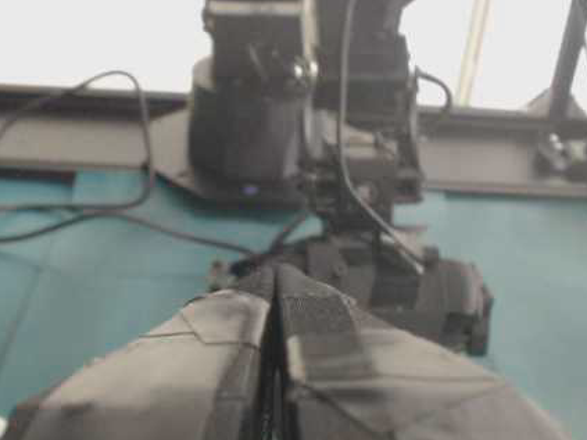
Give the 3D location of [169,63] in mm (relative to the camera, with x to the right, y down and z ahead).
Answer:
(-193, -245, 1391)

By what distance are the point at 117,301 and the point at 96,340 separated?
1.74 inches

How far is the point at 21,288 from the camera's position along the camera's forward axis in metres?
0.65

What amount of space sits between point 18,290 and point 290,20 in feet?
0.97

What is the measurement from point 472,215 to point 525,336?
0.529ft

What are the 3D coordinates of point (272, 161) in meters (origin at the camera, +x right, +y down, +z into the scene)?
(-0.018, -0.050, 0.765)

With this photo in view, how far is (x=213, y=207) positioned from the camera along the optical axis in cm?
75.6

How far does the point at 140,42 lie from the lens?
4.500ft

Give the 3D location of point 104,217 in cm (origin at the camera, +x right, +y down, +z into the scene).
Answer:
(-15.7, -0.2, 73.4)

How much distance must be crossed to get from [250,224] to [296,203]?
4.5 cm

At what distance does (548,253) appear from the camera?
737mm

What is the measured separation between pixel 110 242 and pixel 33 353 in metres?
0.14

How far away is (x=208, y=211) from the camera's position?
2.459 feet

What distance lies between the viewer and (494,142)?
904 mm

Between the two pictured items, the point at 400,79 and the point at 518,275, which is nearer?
the point at 400,79

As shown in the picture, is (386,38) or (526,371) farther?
(526,371)

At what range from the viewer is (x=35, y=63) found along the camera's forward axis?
1.38 m

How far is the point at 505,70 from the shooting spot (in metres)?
1.46

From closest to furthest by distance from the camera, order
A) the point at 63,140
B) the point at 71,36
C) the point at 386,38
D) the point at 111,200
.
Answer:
the point at 386,38
the point at 111,200
the point at 63,140
the point at 71,36

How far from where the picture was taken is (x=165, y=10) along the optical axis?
53.13 inches

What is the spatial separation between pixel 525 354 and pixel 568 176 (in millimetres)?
284

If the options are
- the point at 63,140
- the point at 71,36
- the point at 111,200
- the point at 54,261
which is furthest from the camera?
the point at 71,36

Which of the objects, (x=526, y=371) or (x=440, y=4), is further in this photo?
(x=440, y=4)
